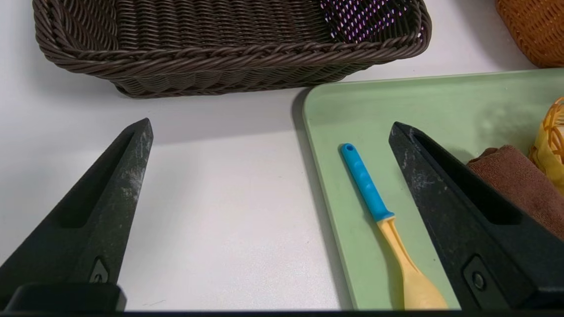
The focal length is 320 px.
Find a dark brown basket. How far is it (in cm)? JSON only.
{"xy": [173, 26], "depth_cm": 33.9}
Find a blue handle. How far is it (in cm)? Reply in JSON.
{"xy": [357, 168], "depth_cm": 29.8}
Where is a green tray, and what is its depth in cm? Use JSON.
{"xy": [478, 112], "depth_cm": 35.8}
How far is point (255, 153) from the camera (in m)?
0.304
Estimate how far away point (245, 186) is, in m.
0.288
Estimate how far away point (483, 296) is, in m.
0.073
